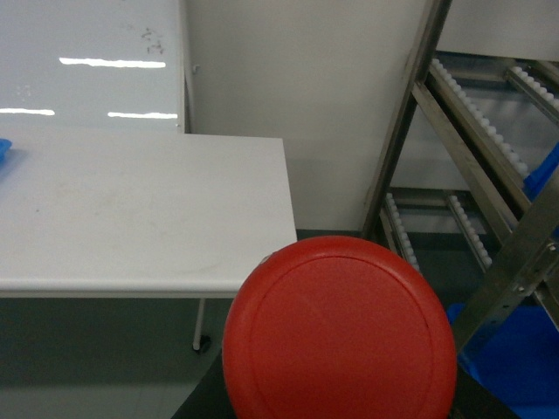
Prompt: Tell me if the red button at 339,330 is beyond 2 inches from the camera. Answer yes or no.
Response: yes

Prompt: Tell me if point 431,308 is beyond 5.8 inches from the camera. Answer yes or no.
Response: no

Prompt: Tell me if point 137,31 is beyond 20 inches from the camera. Answer yes or no.
Response: yes

Prompt: Tell me if point 335,370 is beyond 5.8 inches from the camera. Answer yes or no.
Response: no

Prompt: Tell me if point 166,51 is beyond 20 inches from the camera. Answer yes or no.
Response: yes

Prompt: Tell me if point 359,320 is beyond 2 inches from the camera. Answer yes or no.
Response: yes

Prompt: How far back from the lens is point 23,288? Spell it out.
Response: twenty inches

